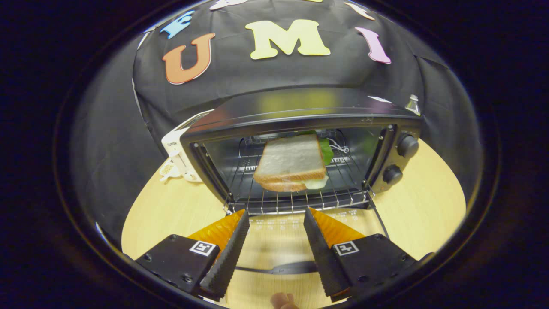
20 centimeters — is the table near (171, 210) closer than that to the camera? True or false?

False.

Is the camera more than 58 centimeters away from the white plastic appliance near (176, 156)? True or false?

False.

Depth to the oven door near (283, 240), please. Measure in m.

0.193 meters.

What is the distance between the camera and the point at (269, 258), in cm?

16.1 centimeters.

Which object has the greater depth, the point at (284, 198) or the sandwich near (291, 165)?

The point at (284, 198).

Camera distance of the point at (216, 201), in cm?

28.0 centimeters.

